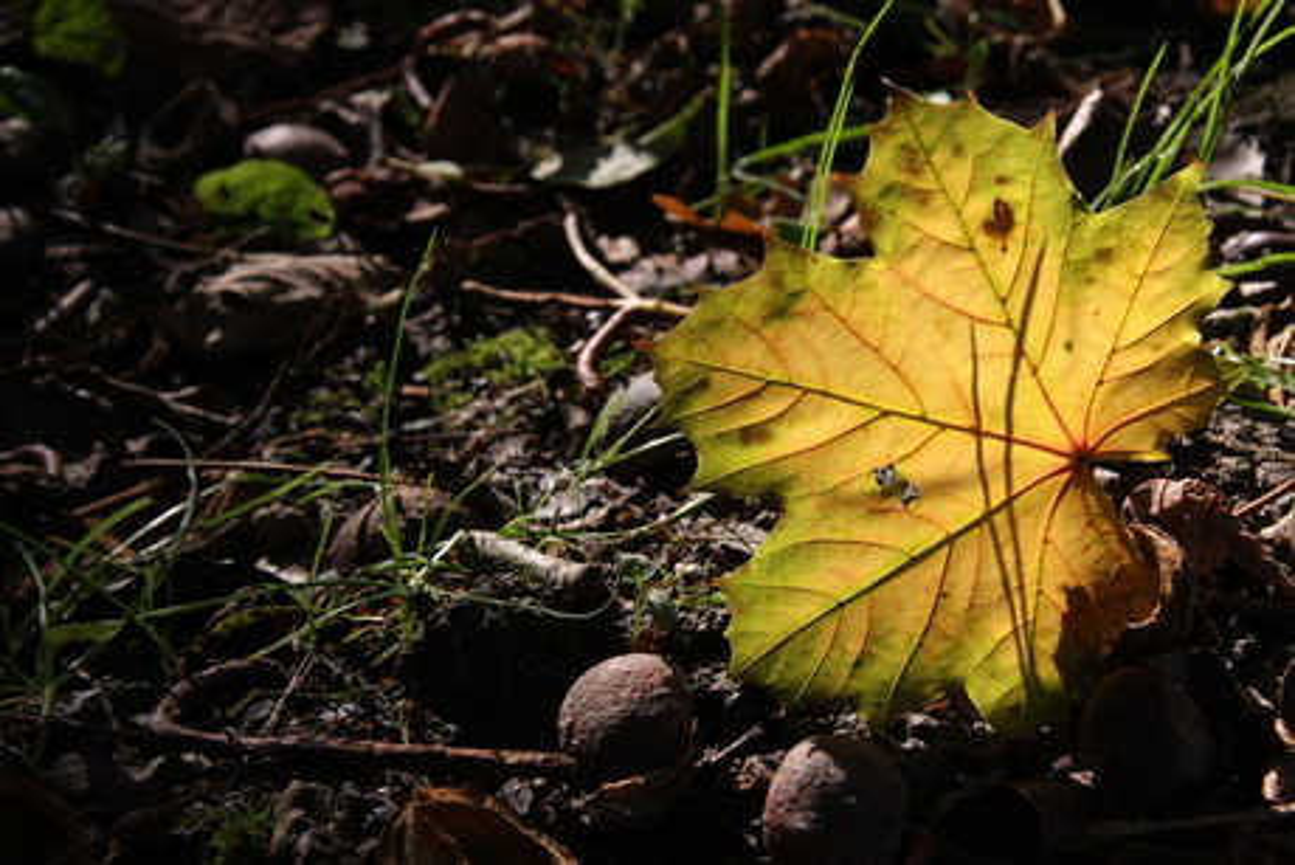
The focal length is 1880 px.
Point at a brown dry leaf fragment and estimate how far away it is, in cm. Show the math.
Pixel: (274, 300)
Edges: (164, 328), (398, 271)
Size in pixels = sqrt((398 - 164)^2 + (328 - 271)^2) = 241 px
Real size: about 5.5 cm
Distance from the camera = focal length * real size / size in pixels = 1880 * 5.5 / 241 = 42.9 cm
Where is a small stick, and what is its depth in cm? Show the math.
Pixel: (595, 263)
Edges: (564, 221), (629, 300)
Size in pixels = sqrt((629 - 564)^2 + (300 - 221)^2) = 102 px
Real size: about 2.3 cm
Distance from the camera = focal length * real size / size in pixels = 1880 * 2.3 / 102 = 42.4 cm
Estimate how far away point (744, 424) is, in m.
0.303
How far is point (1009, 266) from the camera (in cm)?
30.2
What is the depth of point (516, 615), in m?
0.328
